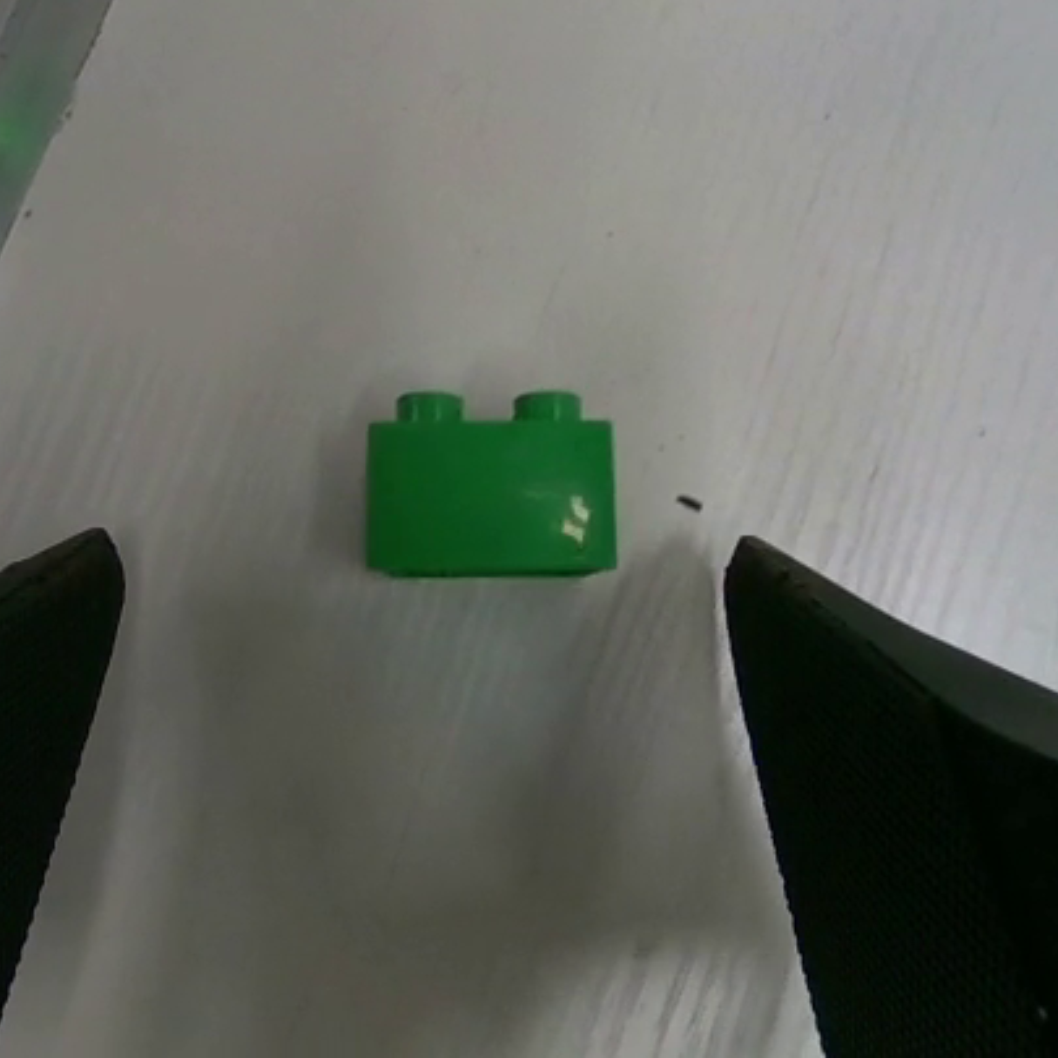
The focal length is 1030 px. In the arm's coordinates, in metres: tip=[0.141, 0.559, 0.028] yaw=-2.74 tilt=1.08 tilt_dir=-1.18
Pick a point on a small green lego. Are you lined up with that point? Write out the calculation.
Small green lego: at (468, 497)
Where the gripper would land if lowered straight down: (417, 560)
Offset right in the picture ≈ 0.007 m
Offset up in the picture ≈ 0.006 m
Picture right, in the arm's axes = (cos(yaw), sin(yaw)) = (cos(-2.74), sin(-2.74)) = (-0.920, -0.391)
Picture up, in the arm's axes = (-sin(yaw), cos(yaw)) = (0.391, -0.920)
Move = offset right × picture right + offset up × picture up = 0.007 × (-0.920, -0.391) + 0.006 × (0.391, -0.920) = (-0.004, -0.008) m
Target = tip + move = (0.141, 0.559) + (-0.004, -0.008) = (0.137, 0.551) m
Length of the move = √((-0.004)² + (-0.008)²) = 0.009 m
Lined up (within 0.02 m)? 0.009 < 0.02, so yes
